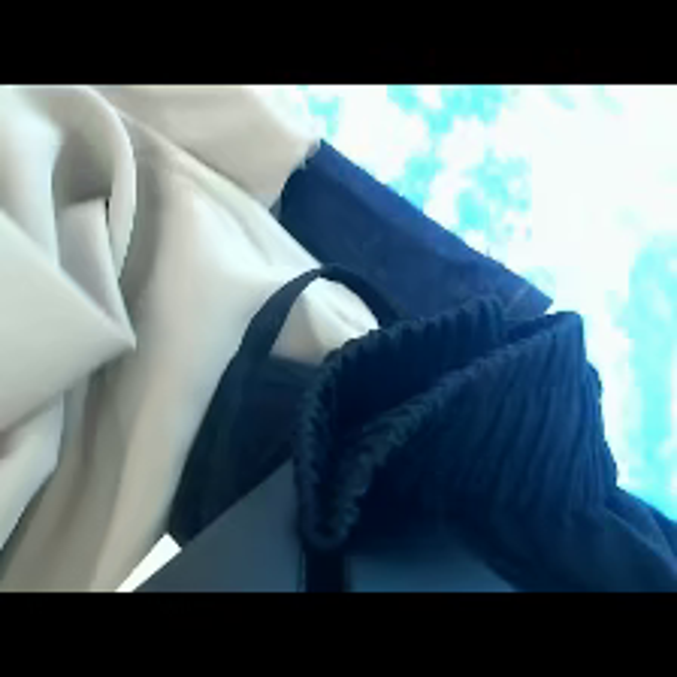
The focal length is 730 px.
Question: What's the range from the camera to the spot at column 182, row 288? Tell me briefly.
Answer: Depth: 23.8 cm.

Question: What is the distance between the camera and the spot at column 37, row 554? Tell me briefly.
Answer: 23.0 cm.

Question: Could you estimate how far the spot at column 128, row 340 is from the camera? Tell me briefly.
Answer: That's 23.1 cm.

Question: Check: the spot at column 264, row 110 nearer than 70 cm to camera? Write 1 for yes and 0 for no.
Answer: 1

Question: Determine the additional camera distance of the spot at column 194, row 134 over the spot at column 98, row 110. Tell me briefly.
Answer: Something like 4.0 cm.

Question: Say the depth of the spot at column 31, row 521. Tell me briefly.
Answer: 23.1 cm, roughly.

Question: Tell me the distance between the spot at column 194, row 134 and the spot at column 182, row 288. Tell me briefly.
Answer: That's roughly 9.3 cm.

